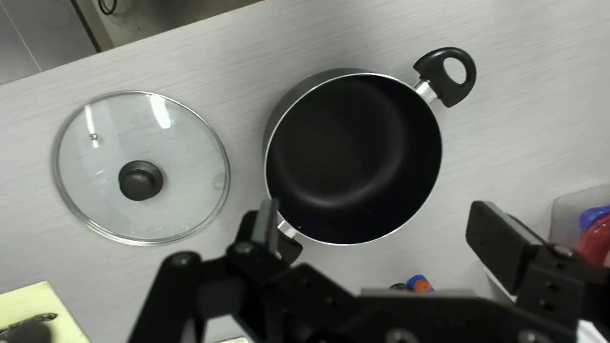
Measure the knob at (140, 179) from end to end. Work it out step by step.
Physical span ≈ 5.7 cm
Opposite edges: (140, 160), (140, 200)
Span in pixels = 200 − 160 = 40 px
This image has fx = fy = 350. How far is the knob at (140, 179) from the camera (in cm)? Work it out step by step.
Depth = focal length × physical span / span in pixels = 350 × 5.7 / 40 = 49.9 cm
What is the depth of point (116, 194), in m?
0.54
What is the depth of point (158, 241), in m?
0.58
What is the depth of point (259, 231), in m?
0.13
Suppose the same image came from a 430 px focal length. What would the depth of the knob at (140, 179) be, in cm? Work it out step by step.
Depth = focal length × physical span / span in pixels = 430 × 5.7 / 40 = 61.3 cm
